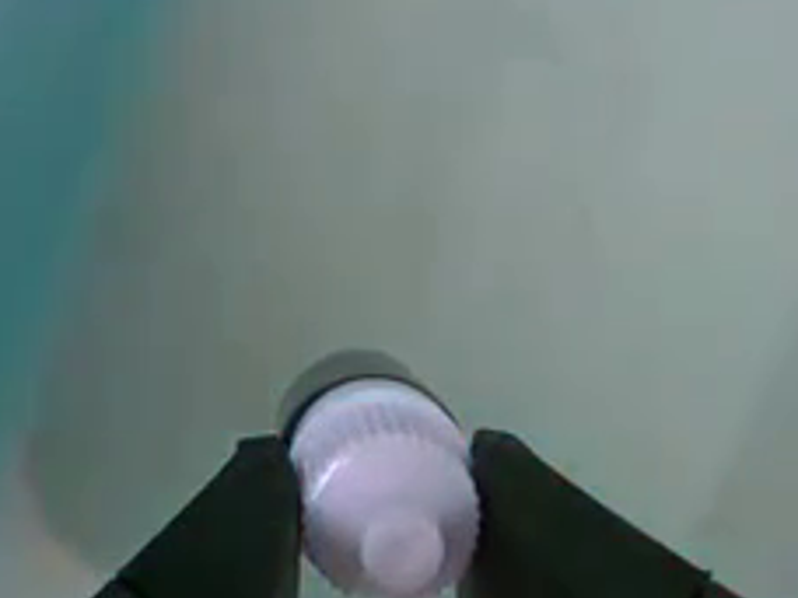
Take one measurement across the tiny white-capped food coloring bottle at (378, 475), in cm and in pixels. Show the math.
Physical size ≈ 1.5 cm
Opposite edges: (303, 491), (471, 457)
Size in pixels = √((471 - 303)² + (491 - 457)²) = 171 px
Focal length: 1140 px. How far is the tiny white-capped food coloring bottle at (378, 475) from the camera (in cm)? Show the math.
Distance from the camera = focal length · physical size / size in pixels = 1140 · 1.5 / 171 = 10.0 cm
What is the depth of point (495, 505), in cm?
9.1
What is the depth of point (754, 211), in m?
0.14
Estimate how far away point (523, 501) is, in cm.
9.0
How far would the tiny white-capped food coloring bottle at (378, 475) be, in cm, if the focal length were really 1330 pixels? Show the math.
Distance from the camera = focal length · physical size / size in pixels = 1330 · 1.5 / 171 = 11.7 cm
